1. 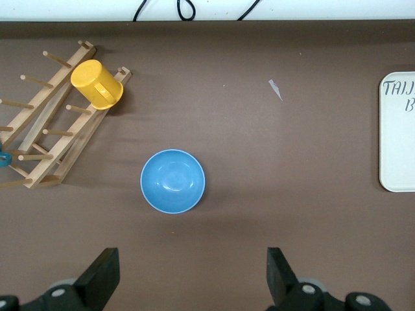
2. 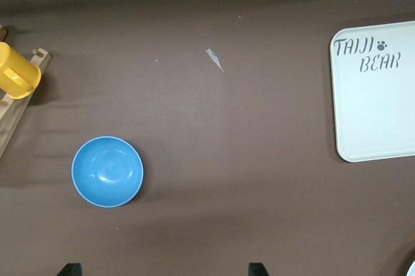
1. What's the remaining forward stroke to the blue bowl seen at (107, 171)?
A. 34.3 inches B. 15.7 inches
B
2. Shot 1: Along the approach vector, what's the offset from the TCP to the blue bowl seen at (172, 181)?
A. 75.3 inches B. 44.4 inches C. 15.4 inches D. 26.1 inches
C
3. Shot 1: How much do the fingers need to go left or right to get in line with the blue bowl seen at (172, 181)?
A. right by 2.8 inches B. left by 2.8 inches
B
